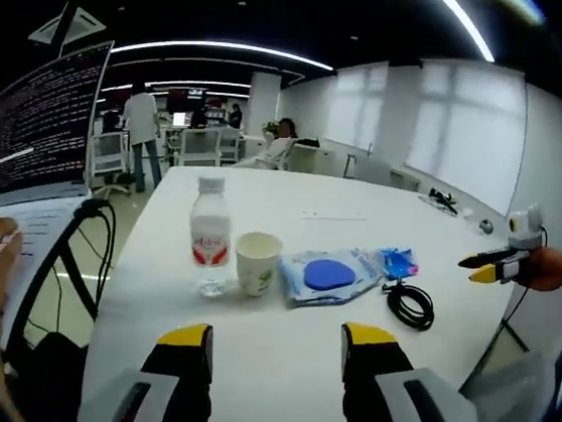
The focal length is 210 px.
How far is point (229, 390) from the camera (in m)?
0.185
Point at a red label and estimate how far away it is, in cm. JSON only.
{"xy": [211, 236], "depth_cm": 25.4}
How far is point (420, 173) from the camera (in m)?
2.372
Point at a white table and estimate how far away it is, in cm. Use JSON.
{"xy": [280, 356], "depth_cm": 23.8}
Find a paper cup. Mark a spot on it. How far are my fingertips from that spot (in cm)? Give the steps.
Where the fingertips would meet: at (272, 317), depth: about 12.4 cm
Paper cup: at (258, 263), depth: about 28.1 cm
Ahead = object depth - fingertip depth = 28.1 - 12.4 = 15.7 cm
Right of the fingertips: about -2.2 cm
Down from the fingertips: about -1.2 cm
Straight-line distance = sqrt(ahead^2 + right^2 + down^2) = sqrt(15.7^2 + (-2.2)^2 + (-1.2)^2) = 15.9 cm
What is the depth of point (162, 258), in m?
0.361
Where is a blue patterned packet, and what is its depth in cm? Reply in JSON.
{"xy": [398, 263], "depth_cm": 46.8}
